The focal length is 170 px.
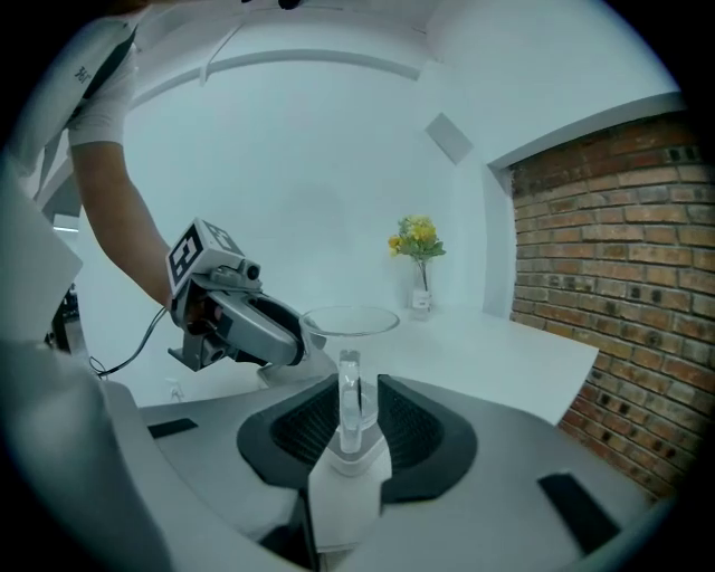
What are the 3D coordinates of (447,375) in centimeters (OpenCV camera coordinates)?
(12.8, 12.8, 20.8)

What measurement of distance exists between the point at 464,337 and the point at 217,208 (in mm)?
882

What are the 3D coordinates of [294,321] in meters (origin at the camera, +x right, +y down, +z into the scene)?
(-0.075, 0.042, 0.192)

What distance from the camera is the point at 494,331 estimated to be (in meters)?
0.371

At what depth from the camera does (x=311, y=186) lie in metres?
0.550

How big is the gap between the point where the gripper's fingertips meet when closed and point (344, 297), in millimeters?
511

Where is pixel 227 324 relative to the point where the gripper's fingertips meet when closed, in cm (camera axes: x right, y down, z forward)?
(-10.1, -2.1, 1.1)

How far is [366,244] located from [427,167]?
46.1cm

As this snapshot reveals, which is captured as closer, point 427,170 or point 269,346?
point 269,346

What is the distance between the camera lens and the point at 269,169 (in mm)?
512

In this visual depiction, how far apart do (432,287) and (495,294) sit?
0.876 feet

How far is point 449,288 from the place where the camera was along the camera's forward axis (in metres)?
0.698

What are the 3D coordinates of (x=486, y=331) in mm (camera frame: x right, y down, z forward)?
(342, 120, 376)

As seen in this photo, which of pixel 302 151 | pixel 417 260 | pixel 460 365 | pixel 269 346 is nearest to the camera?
pixel 269 346

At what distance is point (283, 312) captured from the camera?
197 millimetres

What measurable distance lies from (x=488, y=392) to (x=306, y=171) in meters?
0.762

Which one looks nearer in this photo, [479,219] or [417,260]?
[417,260]

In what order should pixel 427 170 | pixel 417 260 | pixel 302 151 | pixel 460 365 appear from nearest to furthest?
1. pixel 460 365
2. pixel 417 260
3. pixel 302 151
4. pixel 427 170

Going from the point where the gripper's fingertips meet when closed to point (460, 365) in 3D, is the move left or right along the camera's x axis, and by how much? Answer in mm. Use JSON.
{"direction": "right", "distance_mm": 172}

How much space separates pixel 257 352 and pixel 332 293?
487 mm

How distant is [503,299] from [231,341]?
2.848ft

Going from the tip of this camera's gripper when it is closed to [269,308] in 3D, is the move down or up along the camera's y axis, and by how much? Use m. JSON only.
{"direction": "up", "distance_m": 0.025}

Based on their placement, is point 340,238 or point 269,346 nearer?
point 269,346

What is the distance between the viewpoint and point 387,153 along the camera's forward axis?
58.6 centimetres

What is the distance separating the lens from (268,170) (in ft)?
1.680

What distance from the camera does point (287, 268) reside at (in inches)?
22.32

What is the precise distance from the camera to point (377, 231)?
0.613 meters
